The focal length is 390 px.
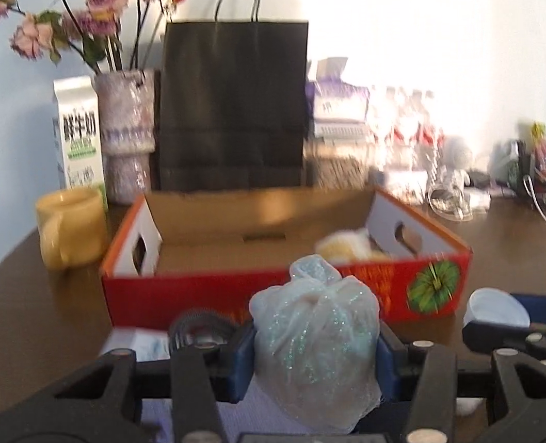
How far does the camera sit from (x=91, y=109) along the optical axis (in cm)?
57.2

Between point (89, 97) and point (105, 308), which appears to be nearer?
point (105, 308)

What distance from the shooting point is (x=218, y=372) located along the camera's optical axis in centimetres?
9.8

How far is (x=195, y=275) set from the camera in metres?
0.292

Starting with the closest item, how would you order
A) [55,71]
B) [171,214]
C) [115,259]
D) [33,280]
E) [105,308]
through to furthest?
[115,259], [105,308], [33,280], [171,214], [55,71]

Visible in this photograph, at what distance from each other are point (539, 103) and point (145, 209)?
0.946m

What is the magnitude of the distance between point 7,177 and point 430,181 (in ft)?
3.144

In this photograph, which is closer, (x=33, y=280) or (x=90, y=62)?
(x=33, y=280)

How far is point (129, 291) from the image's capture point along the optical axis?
289mm

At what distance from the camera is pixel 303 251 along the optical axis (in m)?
0.488

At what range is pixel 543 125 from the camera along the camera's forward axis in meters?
0.780

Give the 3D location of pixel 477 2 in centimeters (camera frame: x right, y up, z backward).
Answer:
(45.4, 51.7, -69.3)

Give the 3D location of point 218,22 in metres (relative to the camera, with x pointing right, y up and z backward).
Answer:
(-0.101, 0.341, -0.599)

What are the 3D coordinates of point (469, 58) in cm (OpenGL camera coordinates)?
(43.7, 38.0, -73.9)

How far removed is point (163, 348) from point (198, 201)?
281mm

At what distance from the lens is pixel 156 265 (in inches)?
17.37

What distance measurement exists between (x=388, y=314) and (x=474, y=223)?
0.376 m

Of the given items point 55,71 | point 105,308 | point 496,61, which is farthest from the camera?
point 496,61

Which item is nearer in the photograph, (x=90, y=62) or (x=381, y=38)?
(x=90, y=62)

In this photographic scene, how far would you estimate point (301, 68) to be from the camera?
61.5cm

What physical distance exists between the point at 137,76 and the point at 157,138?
11.8cm

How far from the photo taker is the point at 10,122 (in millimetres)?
692

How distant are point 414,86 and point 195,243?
571 mm
